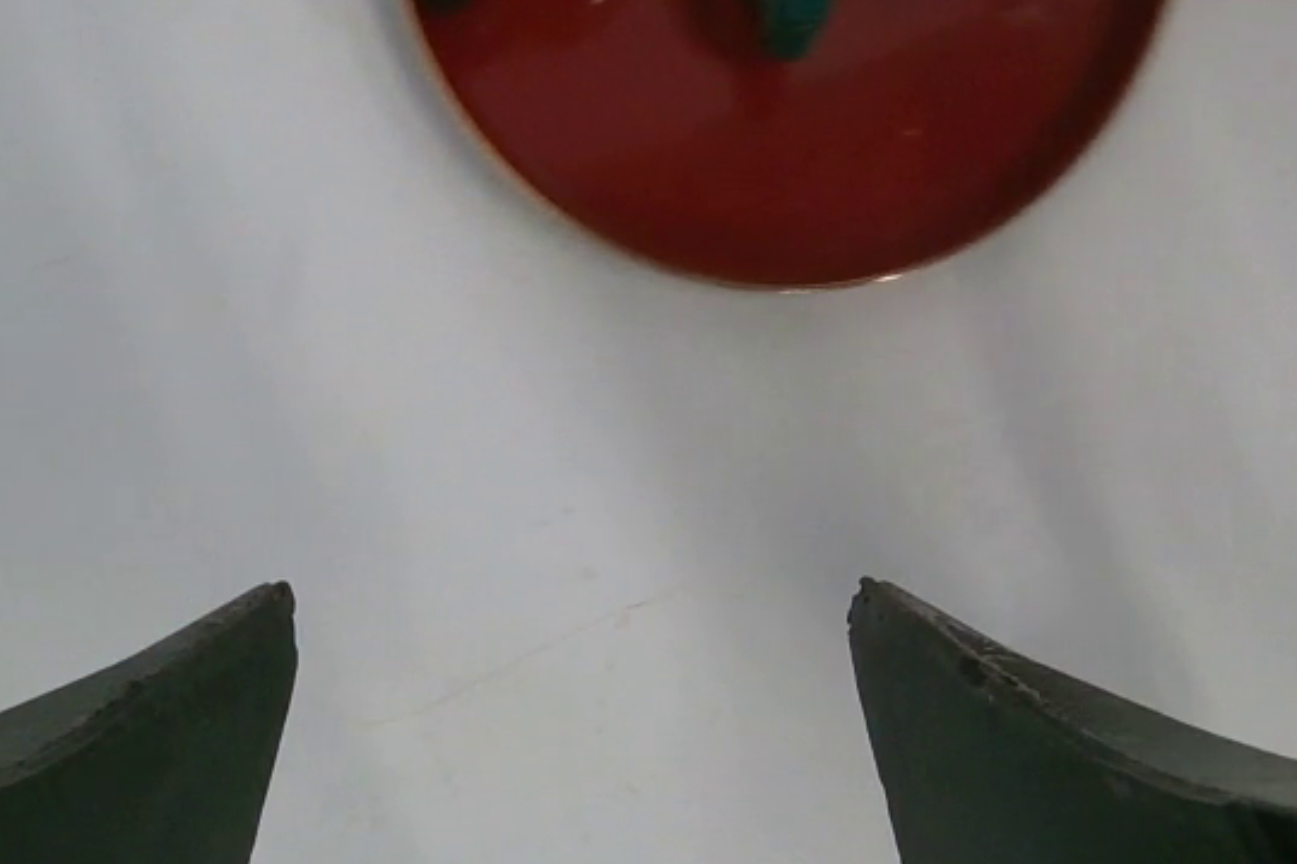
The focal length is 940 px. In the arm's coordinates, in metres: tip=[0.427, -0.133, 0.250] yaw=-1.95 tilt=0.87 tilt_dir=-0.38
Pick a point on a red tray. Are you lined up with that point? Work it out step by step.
Red tray: at (987, 39)
Spot straight below the gripper: (578, 518)
Error right in the image ≈ 0.163 m
Error up in the image ≈ 0.190 m
Image right, in the arm's axes = (cos(yaw), sin(yaw)) = (cos(-1.95), sin(-1.95)) = (-0.370, -0.929)
Image up, in the arm's axes = (-sin(yaw), cos(yaw)) = (0.929, -0.370)
Move = error right * image right + error up * image up = 0.163 * (-0.370, -0.929) + 0.190 * (0.929, -0.370) = (0.116, -0.222) m
Target = tip + move = (0.427, -0.133) + (0.116, -0.222) = (0.543, -0.355) m
Length of the move = sqrt(0.116^2 + (-0.222)^2) = 0.250 m
Lined up (within 0.02 m)? 0.250 >= 0.02, so no
